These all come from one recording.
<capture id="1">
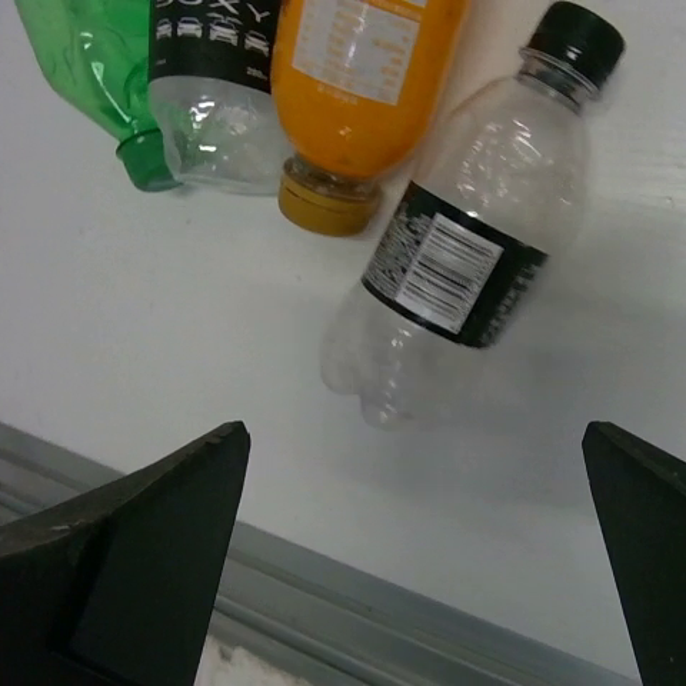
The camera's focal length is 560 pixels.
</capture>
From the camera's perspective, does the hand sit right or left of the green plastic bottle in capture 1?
Right
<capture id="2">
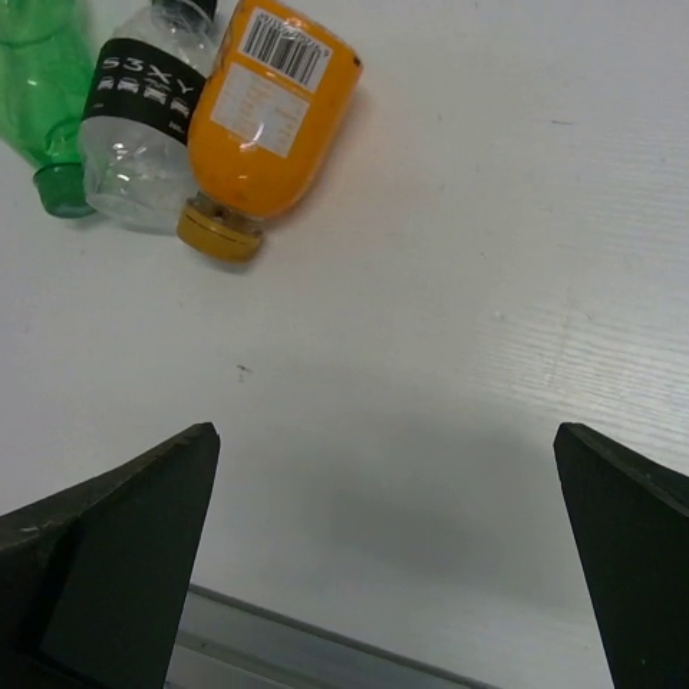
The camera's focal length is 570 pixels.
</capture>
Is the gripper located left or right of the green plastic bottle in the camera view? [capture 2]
Right
